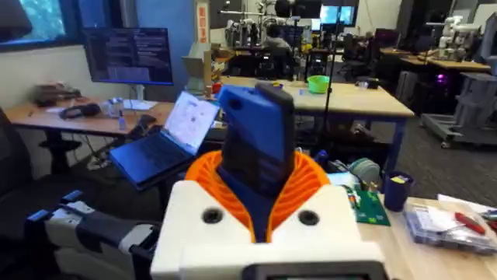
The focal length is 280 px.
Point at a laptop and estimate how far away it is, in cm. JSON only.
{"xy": [154, 155], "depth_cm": 110.7}
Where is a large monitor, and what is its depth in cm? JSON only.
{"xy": [128, 57], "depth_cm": 185.5}
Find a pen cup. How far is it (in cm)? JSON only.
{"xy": [399, 181], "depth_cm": 80.9}
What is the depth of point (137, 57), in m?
1.843
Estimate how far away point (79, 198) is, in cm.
51.3
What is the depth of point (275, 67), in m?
3.113
